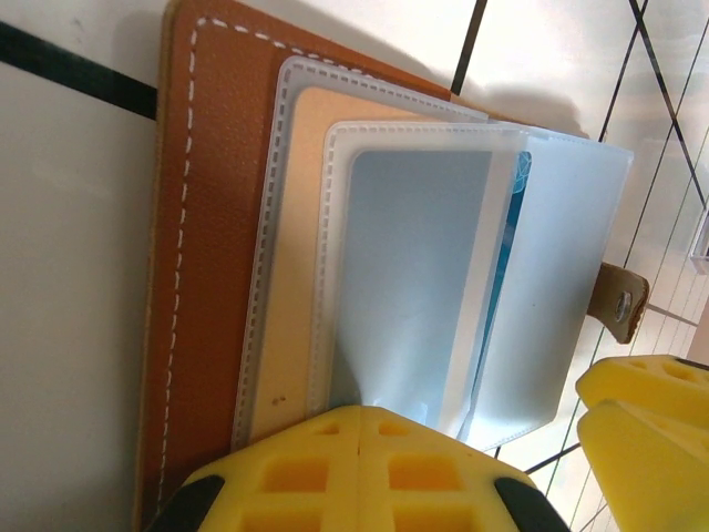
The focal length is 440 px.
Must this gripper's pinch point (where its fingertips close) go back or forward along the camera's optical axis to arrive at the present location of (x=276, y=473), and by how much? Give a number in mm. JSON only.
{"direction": "back", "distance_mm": 23}

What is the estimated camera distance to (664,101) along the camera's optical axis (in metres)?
0.217

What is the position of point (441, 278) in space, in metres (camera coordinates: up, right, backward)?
(-0.002, 0.019, -0.094)

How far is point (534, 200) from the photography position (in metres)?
0.108

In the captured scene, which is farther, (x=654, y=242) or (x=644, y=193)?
(x=654, y=242)

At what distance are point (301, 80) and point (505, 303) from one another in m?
0.080

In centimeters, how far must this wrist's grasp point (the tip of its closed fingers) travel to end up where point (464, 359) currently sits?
3.4

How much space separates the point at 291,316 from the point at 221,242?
0.018 m

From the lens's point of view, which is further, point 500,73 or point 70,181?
point 500,73

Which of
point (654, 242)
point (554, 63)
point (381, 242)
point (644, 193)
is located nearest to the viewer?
point (381, 242)

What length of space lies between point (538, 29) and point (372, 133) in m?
0.080

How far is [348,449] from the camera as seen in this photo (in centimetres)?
7.2

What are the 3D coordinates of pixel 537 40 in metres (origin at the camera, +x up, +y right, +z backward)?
(0.062, 0.051, -0.119)

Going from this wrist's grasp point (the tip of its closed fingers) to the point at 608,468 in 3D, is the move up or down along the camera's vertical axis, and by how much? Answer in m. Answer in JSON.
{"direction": "down", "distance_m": 0.020}

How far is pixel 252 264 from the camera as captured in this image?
6.4 centimetres

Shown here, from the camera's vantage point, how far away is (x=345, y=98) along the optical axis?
2.58 inches

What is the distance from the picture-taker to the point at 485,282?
0.106 meters

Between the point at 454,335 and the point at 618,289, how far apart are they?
0.242 ft

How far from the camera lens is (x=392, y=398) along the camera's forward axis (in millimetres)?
97

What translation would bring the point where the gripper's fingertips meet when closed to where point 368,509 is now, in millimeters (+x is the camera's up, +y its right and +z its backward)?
(3, 1, 37)

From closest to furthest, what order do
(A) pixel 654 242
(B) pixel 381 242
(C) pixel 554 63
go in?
(B) pixel 381 242 → (C) pixel 554 63 → (A) pixel 654 242

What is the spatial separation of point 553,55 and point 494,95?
1.29 inches

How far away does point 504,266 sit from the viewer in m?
0.109

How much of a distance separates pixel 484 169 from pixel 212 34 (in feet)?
0.198

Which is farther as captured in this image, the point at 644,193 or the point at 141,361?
the point at 644,193

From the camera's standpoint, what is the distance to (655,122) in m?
0.216

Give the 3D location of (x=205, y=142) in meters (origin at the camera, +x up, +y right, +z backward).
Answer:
(0.016, -0.018, -0.055)
